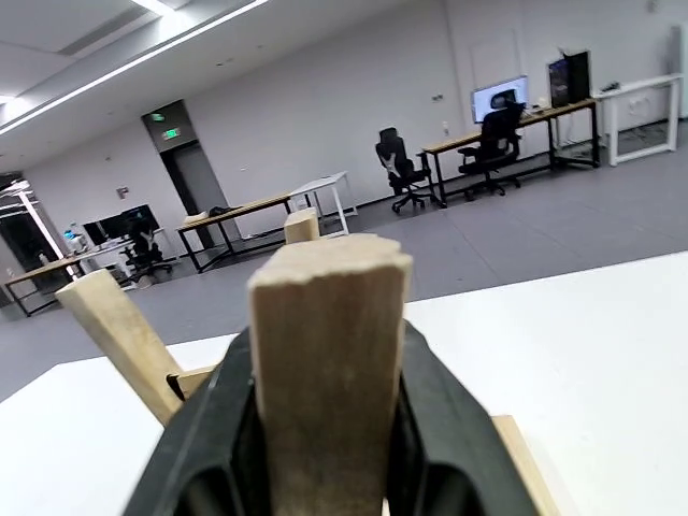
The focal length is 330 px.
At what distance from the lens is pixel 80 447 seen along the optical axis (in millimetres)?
410

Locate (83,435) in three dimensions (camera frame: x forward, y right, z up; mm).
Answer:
(428, -337, -198)

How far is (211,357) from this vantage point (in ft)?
1.656

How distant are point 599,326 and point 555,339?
0.045 m

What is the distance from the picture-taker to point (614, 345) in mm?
302

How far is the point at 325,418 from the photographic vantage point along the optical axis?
0.060 metres

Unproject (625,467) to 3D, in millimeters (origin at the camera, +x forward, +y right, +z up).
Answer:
(216, 192, -122)

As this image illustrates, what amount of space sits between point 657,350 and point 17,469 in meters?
0.726

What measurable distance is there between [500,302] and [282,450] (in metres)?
0.406

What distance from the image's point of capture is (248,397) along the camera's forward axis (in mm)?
61

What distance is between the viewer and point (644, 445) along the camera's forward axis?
223mm

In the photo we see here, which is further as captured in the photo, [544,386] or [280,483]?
[544,386]

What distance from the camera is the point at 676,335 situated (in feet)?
0.950

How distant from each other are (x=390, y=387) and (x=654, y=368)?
334 mm

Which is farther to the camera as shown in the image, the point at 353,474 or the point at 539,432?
the point at 539,432

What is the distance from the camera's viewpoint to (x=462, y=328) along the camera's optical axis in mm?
388

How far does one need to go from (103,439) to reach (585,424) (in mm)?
518

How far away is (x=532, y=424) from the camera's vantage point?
0.861ft

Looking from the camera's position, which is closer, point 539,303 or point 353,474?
point 353,474

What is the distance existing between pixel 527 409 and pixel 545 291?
0.183 m

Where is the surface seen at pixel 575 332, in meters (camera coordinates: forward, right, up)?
(0.331, 0.240, -0.048)

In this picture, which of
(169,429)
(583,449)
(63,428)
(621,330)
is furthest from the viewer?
(63,428)

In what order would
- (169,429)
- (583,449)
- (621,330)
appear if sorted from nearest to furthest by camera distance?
(169,429)
(583,449)
(621,330)
